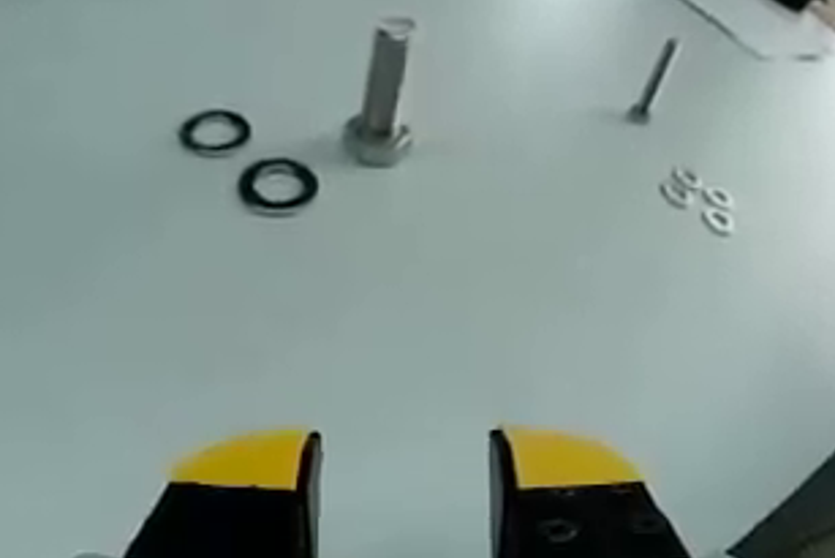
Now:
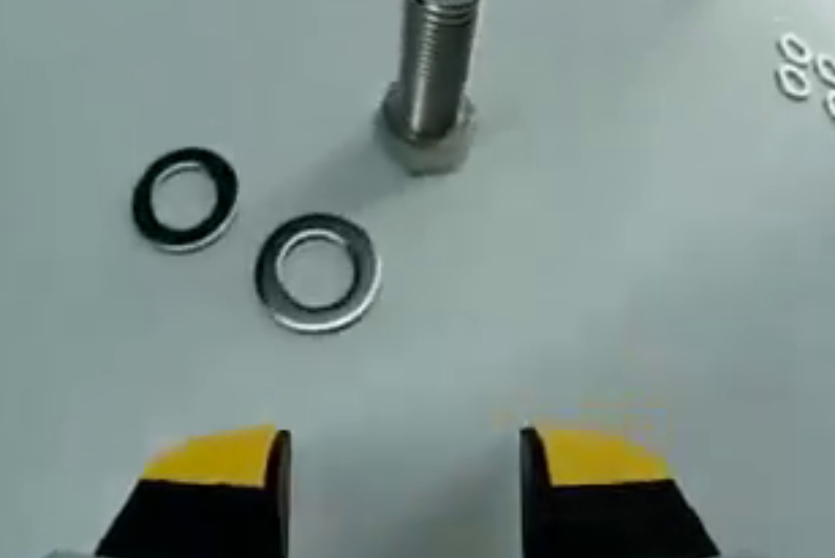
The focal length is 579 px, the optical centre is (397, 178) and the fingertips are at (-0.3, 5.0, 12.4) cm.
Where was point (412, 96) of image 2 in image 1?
[367, 105]
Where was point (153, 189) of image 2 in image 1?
[197, 124]
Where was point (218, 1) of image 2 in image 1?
[276, 50]
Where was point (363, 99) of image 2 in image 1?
[343, 113]
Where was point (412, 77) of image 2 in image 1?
[369, 93]
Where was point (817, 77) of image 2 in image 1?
[703, 197]
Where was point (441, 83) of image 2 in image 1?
[384, 93]
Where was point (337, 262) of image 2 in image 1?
[293, 185]
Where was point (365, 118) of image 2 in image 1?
[342, 123]
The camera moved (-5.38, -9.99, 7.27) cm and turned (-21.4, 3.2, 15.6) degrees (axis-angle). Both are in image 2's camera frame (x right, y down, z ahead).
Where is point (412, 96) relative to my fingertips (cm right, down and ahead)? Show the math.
In image 1: (367, 105)
Lens distortion: small
Without the rotation = (367, 105) rotated by (21.4, -3.2, -15.6) degrees = (275, -118)
Shift in y = -118 - 96 = -214 px
Pixels from centre = -118 - 178 = -296 px
Depth = (focal length * move down - pixels from centre * move ahead) / shift = (579 * (-9.99) - (-296) * 7.27) / (-214) = (-5784.21 - (-2151.92)) / (-214) = -3632.29 / (-214) = 17.0 cm
Right of the camera = (x - centre x) * depth / focal length = (412 - 397) * 17.0 / 579 = 0.4 cm
Down from the camera = (y - centre y) * depth / focal length = (96 - 178) * 17.0 / 579 = -2.4 cm
Offset = (right, down, depth) - fingertips = (0.4, -2.4, 17.0) - (-0.3, 5.0, 12.4) = (0.7, -7.4, 4.6) cm
Between the fingers? no
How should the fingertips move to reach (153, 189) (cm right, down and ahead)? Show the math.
In image 1: (197, 124)
Lens distortion: small
Without the rotation = (197, 124) rotated by (21.4, -3.2, -15.6) degrees = (99, -43)
Shift in y = -43 - 189 = -232 px
Pixels from centre = -43 - 178 = -221 px
Depth = (focal length * move down - pixels from centre * move ahead) / shift = (579 * (-9.99) - (-221) * 7.27) / (-232) = (-5784.21 - (-1606.67)) / (-232) = -4177.54 / (-232) = 18.0 cm
Right of the camera ≈ -8.1 cm
Down from the camera ≈ 0.4 cm
Offset = (right, down, depth) - fingertips = (-8.1, 0.4, 18.0) - (-0.3, 5.0, 12.4) = (-7.8, -4.6, 5.6) cm
Between the fingers? no
